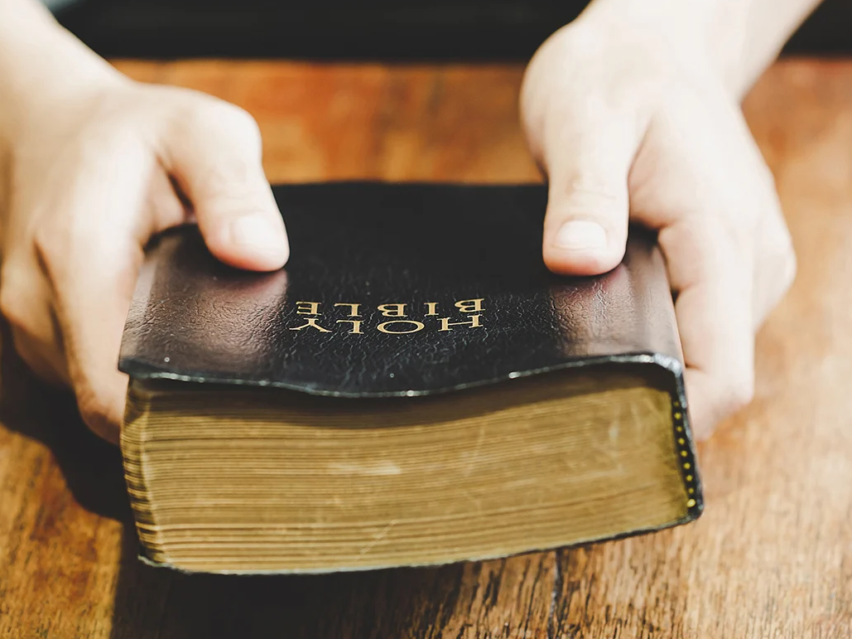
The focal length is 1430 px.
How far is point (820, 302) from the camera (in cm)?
48.2
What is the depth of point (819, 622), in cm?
39.4
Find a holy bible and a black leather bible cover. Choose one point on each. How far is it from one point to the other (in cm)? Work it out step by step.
Holy bible: at (401, 389), depth ≈ 32.5 cm
Black leather bible cover: at (401, 302), depth ≈ 36.7 cm
Difference in the image plane ≈ 2.3 cm
Depth difference = 36.7 - 32.5 = 4.2 cm
Total distance = √(difference in the image plane² + depth difference²) = √(2.3² + 4.2²) = 4.8 cm
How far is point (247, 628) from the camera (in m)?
0.396
